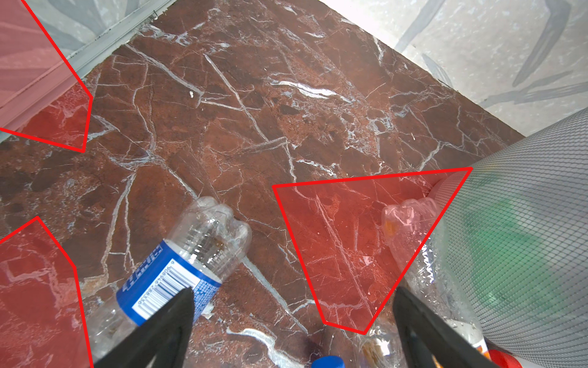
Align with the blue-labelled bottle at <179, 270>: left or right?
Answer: Left
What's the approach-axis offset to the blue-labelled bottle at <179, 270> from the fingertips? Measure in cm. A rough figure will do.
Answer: 4 centimetres
